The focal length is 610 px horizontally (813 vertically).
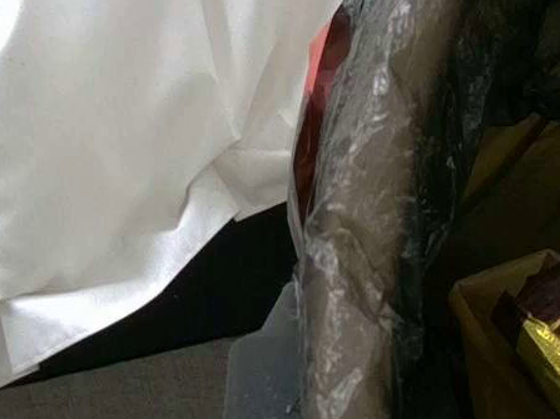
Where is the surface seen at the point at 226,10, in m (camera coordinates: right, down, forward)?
(-0.024, -0.067, 0.281)

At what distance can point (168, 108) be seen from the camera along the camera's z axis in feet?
0.930

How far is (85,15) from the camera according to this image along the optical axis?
26.6 centimetres

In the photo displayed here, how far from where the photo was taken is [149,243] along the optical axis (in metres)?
0.296

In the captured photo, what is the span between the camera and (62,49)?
0.868 feet

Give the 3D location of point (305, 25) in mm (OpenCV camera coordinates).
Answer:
(12, -63, 287)

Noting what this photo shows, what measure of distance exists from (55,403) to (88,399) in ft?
0.096

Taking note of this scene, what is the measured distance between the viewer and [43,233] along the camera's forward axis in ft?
0.900

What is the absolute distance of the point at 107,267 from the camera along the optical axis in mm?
288

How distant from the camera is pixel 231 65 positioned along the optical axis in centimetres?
28.7

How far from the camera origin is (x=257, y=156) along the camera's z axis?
307 mm

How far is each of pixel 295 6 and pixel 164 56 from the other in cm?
6.1

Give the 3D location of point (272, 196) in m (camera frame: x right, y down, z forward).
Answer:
(-0.004, -0.005, 0.327)

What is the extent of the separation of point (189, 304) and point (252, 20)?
0.210 metres

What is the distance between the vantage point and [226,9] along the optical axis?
0.281 m
